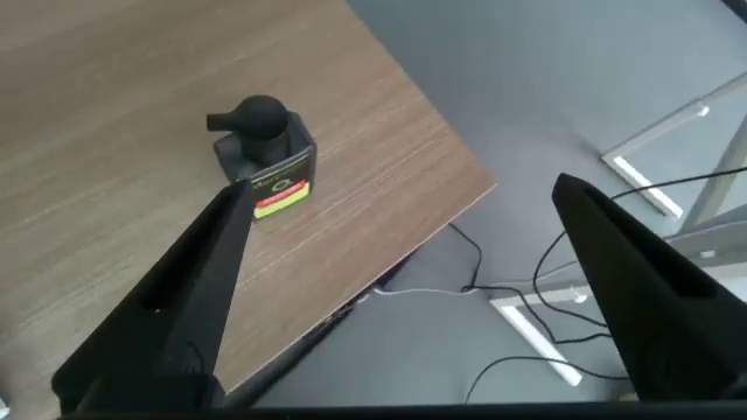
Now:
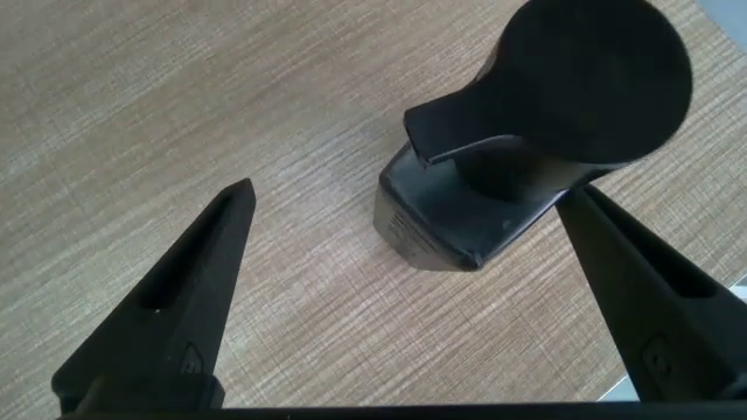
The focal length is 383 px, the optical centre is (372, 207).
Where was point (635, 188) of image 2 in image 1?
[386, 183]
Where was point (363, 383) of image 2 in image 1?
hidden
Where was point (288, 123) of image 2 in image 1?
[190, 142]
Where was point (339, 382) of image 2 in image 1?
hidden
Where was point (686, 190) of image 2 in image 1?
[410, 185]
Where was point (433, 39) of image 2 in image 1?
hidden
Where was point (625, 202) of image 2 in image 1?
[377, 190]
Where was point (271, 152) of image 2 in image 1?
[179, 157]
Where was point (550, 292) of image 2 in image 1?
[335, 236]
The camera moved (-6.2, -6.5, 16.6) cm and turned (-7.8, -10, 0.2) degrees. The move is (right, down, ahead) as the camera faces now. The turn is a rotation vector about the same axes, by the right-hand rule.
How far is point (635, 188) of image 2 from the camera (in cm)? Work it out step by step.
Match in image 1: (386, 183)
Lens distortion: small
Without the rotation = (386, 183) rotated by (7.8, 10, -0.2) degrees = (455, 128)
Shift in x = 455 - 635 = -180 px
Pixels from centre = 455 - 372 = 83 px
Depth = (focal length × move right - pixels from centre × move ahead) / shift = (383 × (-6.2) - 83 × 16.6) / (-180) = (-2374.6 - 1377.8) / (-180) = -3752.4 / (-180) = 20.8 cm
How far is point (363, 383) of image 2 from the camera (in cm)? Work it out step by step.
Match in image 1: hidden, so can't triangulate
Depth by eye ≈ 18.3 cm
